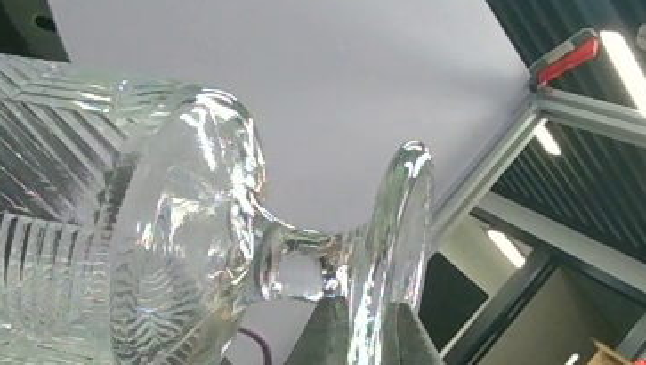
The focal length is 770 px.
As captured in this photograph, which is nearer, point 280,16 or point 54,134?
point 54,134

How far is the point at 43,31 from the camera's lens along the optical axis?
30.1cm

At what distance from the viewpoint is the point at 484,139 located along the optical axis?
3.488 ft

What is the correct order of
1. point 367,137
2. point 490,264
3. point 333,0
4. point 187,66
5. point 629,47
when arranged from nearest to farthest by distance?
point 187,66 → point 333,0 → point 367,137 → point 629,47 → point 490,264

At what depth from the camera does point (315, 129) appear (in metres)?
0.928

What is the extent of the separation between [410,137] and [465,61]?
0.128 meters

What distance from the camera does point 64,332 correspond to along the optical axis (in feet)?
0.487

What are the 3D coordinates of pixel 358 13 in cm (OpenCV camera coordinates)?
(4.4, -20.0, 91.8)

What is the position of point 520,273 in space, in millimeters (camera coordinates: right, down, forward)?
(1526, 699, 5763)

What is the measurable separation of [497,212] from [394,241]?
5.871 metres

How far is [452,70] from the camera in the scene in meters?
1.005

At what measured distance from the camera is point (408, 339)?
118 mm

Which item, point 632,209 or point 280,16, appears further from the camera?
point 632,209

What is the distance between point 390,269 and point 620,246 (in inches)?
230.99

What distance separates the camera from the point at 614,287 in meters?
5.369

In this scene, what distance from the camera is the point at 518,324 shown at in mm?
5679

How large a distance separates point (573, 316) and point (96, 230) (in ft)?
18.722

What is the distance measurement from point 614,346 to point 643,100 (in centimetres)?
216.2

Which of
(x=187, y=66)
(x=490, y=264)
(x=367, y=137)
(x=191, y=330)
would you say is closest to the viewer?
(x=191, y=330)

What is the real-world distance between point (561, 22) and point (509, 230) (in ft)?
8.193

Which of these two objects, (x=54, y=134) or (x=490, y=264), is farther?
(x=490, y=264)

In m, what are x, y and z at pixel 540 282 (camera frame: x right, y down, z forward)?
(1.682, 0.770, 5.767)

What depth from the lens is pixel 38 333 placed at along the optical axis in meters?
0.150
